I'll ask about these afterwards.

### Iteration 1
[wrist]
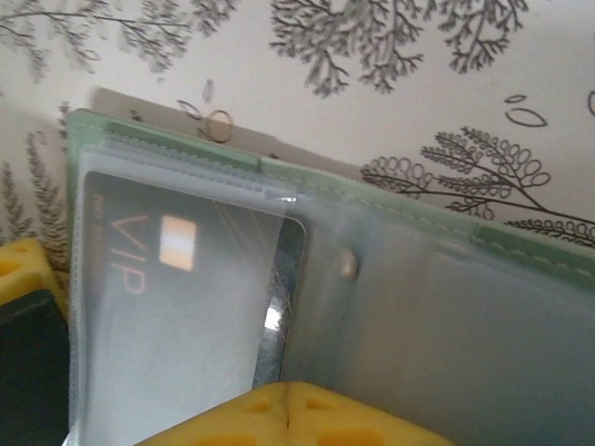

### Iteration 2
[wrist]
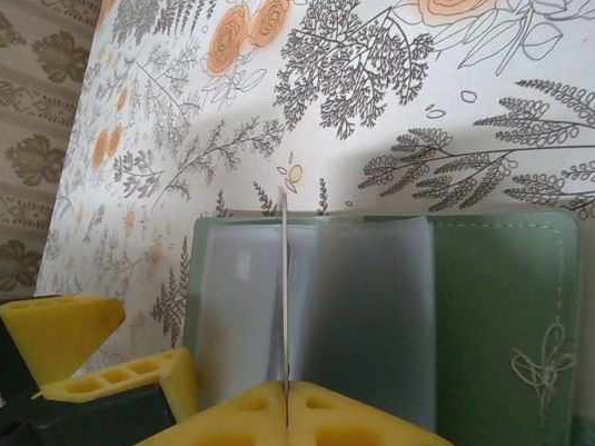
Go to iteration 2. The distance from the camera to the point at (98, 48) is 49 centimetres.
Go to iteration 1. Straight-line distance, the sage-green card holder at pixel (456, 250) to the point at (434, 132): 2 centimetres.
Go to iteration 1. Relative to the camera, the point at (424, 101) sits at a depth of 8 centimetres.
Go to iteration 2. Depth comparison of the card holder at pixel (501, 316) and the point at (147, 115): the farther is the point at (147, 115).
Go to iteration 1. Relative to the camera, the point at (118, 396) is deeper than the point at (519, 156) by 5 centimetres.
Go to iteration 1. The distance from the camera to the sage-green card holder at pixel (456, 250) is 8 centimetres.
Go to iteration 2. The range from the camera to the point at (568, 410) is 9 centimetres.
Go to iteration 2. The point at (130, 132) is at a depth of 34 centimetres.
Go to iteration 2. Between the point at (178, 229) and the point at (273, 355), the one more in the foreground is the point at (273, 355).
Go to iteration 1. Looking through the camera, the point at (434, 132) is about 8 centimetres away.
